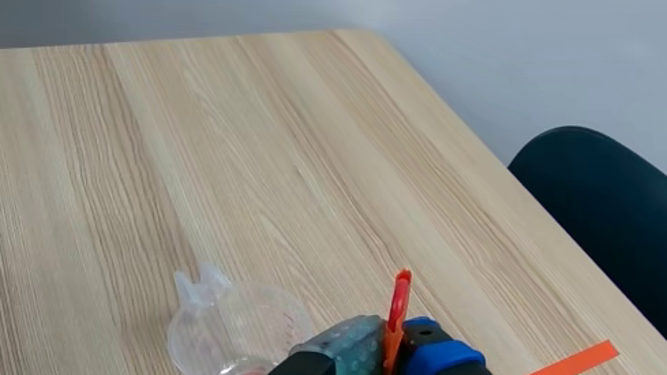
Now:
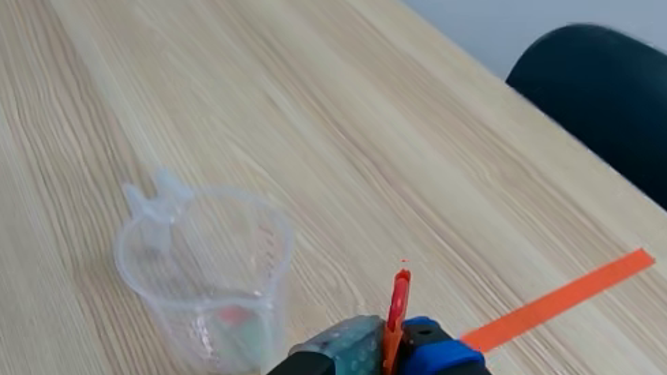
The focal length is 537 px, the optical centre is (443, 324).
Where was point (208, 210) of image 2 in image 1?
[242, 298]
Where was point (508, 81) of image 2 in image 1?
[509, 167]
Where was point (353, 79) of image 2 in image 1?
[373, 157]
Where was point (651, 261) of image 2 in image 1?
[615, 353]
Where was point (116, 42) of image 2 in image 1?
[167, 107]
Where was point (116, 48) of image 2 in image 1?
[167, 113]
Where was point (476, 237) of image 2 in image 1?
[465, 321]
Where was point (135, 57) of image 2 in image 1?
[183, 123]
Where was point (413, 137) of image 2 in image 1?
[421, 218]
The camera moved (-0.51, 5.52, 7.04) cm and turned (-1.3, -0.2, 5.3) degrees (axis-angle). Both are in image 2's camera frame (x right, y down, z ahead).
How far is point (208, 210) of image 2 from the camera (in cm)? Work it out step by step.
In image 1: (242, 298)
Lens distortion: small
Without the rotation = (242, 298) rotated by (1.3, 0.2, -5.3) degrees = (242, 304)
Parallax in y = 304 - 210 = 94 px
Pixels from centre = 304 - 324 = -20 px
Depth = (focal length * move down - pixels from centre * move ahead) / parallax = (537 * 5.52 - (-20) * 7.04) / 94 = (2964.24 - (-140.8)) / 94 = 3105.04 / 94 = 33.0 cm
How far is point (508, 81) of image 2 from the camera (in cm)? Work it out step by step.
In image 1: (509, 167)
Lens distortion: small
Without the rotation = (509, 167) rotated by (1.3, 0.2, -5.3) degrees = (496, 148)
Parallax in y = 148 - 81 = 67 px
Pixels from centre = 148 - 324 = -176 px
Depth = (focal length * move down - pixels from centre * move ahead) / parallax = (537 * 5.52 - (-176) * 7.04) / 67 = (2964.24 - (-1239.04)) / 67 = 4203.28 / 67 = 62.7 cm
